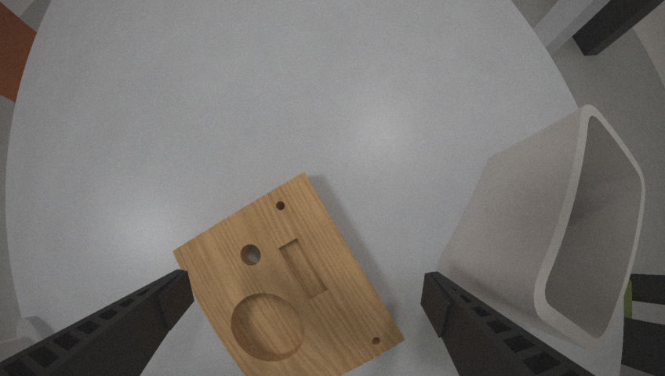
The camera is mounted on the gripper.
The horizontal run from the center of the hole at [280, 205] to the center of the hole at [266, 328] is 2.7 inches.
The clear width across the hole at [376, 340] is 0.2 inches.
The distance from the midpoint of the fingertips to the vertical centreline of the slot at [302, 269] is 0.3 inches.
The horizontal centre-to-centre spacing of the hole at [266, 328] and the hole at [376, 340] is 2.3 inches.
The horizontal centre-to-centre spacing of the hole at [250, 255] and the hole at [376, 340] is 3.2 inches.
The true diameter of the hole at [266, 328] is 1.6 inches.
